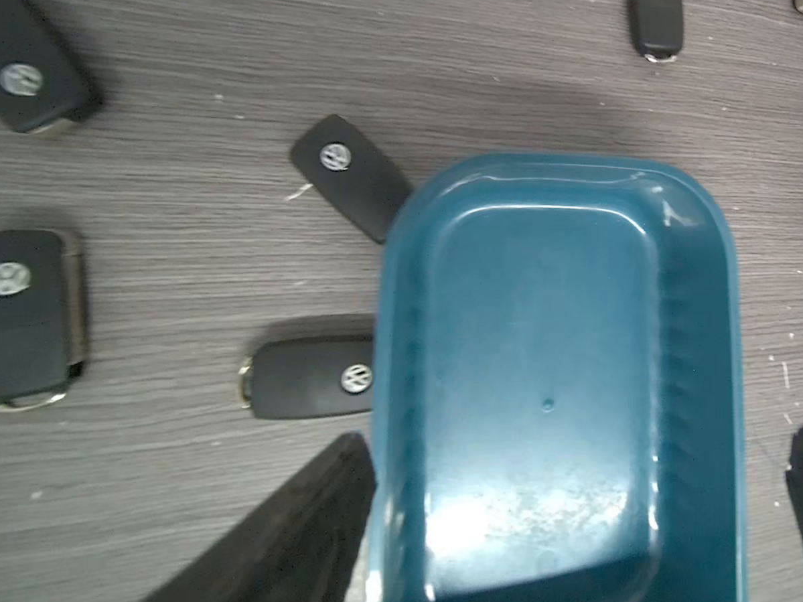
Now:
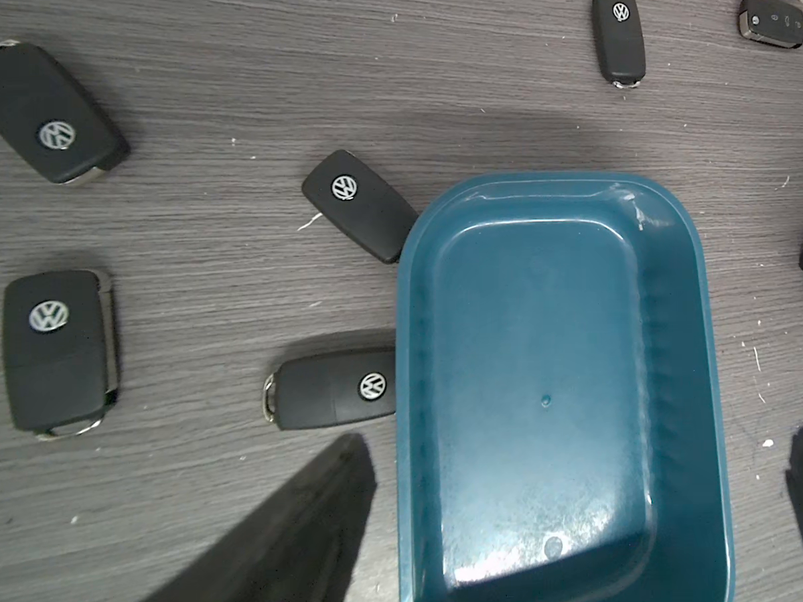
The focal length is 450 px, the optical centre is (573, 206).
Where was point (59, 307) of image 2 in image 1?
[19, 270]
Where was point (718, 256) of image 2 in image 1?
[751, 258]
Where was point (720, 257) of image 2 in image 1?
[753, 260]
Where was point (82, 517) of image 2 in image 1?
[44, 493]
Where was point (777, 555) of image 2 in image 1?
[792, 589]
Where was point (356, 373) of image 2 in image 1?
[340, 362]
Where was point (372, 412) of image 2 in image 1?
[355, 406]
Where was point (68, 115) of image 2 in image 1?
[35, 58]
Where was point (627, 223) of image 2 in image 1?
[651, 217]
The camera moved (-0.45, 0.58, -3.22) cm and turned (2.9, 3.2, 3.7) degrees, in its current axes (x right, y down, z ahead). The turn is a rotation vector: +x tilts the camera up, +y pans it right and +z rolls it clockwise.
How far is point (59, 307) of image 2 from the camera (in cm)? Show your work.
Match in image 1: (19, 270)
Lens distortion: small
With the camera's turn undone = (19, 270) rotated by (-2.9, -3.2, -3.7) degrees = (-49, 339)
Shift in x = -49 - 59 = -108 px
Pixels from centre = -49 - 573 = -622 px
Depth = (focal length * move right - pixels from centre * move ahead) / shift = (450 * (-0.45) - (-622) * (-3.22)) / (-108) = (-202.5 - 2002.84) / (-108) = -2205.34 / (-108) = 20.4 cm
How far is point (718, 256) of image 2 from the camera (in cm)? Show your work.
Match in image 1: (751, 258)
Lens distortion: small
With the camera's turn undone = (751, 258) rotated by (-2.9, -3.2, -3.7) degrees = (727, 269)
Shift in y = 269 - 256 = 13 px
Pixels from centre = 269 - 206 = 63 px
Depth = (focal length * move down - pixels from centre * move ahead) / shift = (450 * 0.58 - 63 * (-3.22)) / 13 = (261 - (-202.86)) / 13 = 463.86 / 13 = 35.7 cm
